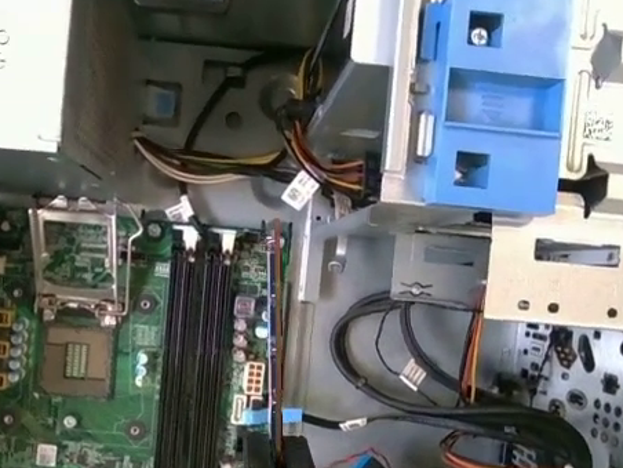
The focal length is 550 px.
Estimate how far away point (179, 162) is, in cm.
31.3
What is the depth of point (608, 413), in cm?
25.6
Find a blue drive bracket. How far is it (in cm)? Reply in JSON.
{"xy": [494, 42], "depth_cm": 16.9}
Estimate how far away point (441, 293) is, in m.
0.280
